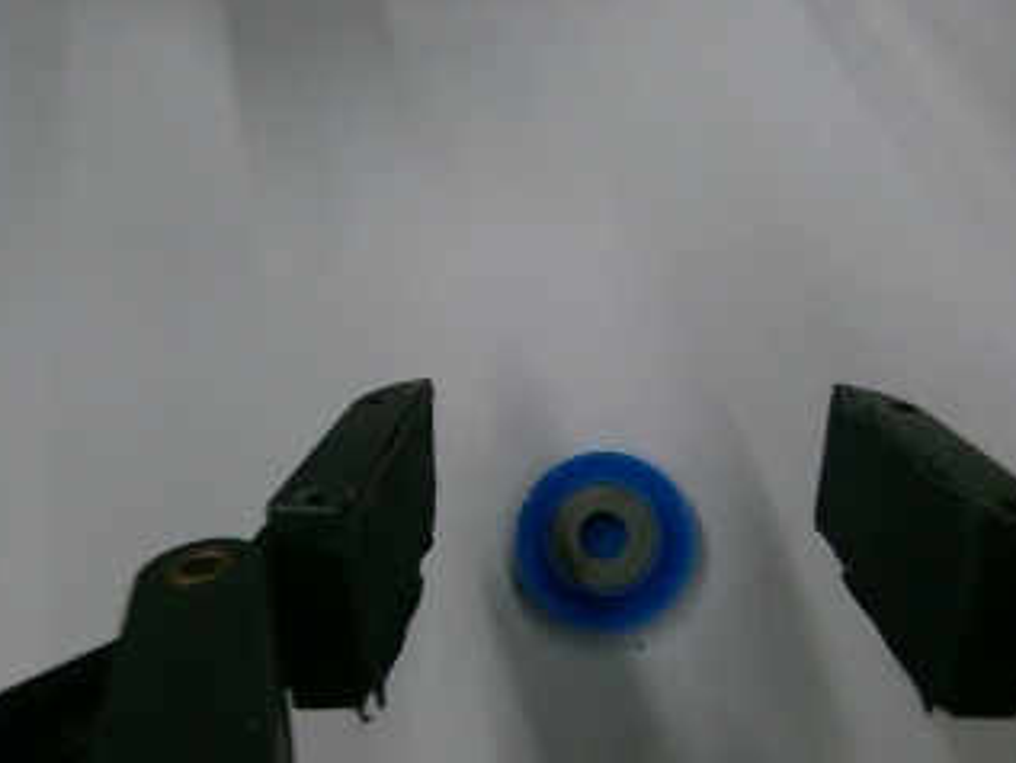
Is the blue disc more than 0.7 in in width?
Yes.
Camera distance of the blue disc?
4.7 in.
